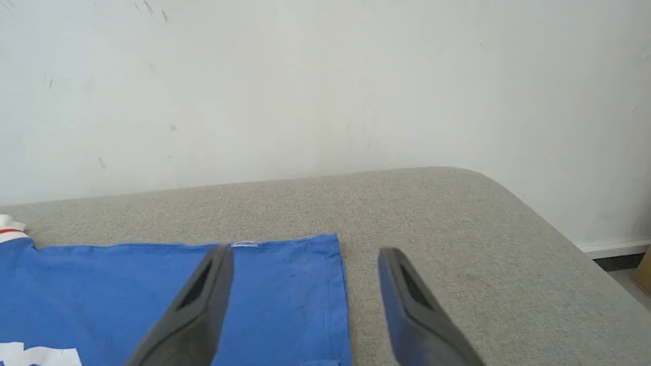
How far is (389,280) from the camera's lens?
95 mm

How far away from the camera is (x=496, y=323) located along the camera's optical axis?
0.277m

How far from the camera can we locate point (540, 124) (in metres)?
0.659

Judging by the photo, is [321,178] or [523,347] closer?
[523,347]

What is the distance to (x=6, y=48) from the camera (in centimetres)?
48.9

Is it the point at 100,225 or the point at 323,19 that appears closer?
the point at 100,225

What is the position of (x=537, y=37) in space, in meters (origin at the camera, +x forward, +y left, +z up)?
(0.587, -0.314, 0.216)

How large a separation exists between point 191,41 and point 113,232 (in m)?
0.285

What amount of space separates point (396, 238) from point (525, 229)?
0.141m

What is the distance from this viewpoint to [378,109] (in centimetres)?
60.7

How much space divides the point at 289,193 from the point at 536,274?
265mm

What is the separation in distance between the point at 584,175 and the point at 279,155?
564 millimetres

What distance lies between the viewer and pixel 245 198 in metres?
0.442

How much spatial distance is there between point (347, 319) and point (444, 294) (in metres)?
0.085

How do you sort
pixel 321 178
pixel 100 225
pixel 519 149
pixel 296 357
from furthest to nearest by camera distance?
pixel 519 149, pixel 321 178, pixel 100 225, pixel 296 357

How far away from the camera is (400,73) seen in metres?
0.585

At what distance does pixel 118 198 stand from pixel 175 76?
195 mm

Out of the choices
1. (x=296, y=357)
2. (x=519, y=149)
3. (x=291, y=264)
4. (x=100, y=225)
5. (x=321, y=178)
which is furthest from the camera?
(x=519, y=149)

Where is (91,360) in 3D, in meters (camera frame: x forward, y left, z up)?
(0.236, 0.155, -0.118)

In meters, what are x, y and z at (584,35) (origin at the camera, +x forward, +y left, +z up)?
(0.595, -0.390, 0.222)

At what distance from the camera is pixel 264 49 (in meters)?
0.539

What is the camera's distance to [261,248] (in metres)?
0.342

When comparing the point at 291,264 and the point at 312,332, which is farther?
the point at 291,264
